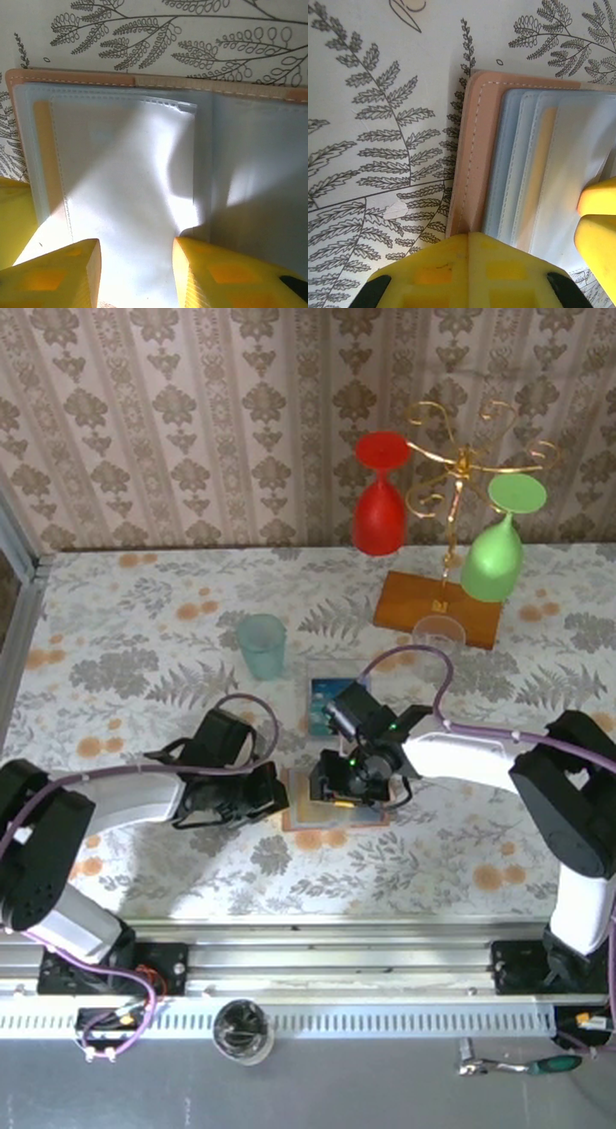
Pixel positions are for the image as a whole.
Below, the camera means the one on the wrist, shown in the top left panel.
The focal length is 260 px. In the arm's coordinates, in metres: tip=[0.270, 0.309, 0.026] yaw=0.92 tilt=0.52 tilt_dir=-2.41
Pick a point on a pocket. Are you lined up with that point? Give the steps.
Pocket: pixel (42, 146)
Spot straight below the gripper: (147, 238)
Error right in the image ≈ -0.048 m
Error up in the image ≈ 0.031 m
Image right, in the arm's axes = (cos(yaw), sin(yaw)) = (cos(0.92), sin(0.92)) = (0.606, 0.796)
Image up, in the arm's axes = (-sin(yaw), cos(yaw)) = (-0.796, 0.606)
Move = error right × image right + error up × image up = -0.048 × (0.606, 0.796) + 0.031 × (-0.796, 0.606) = (-0.054, -0.019) m
Goal = tip + move = (0.270, 0.309) + (-0.054, -0.019) = (0.216, 0.290) m
Distance to move = √((-0.054)² + (-0.019)²) = 0.057 m
Lined up (within 0.02 m)? 0.057 ≥ 0.02, so no
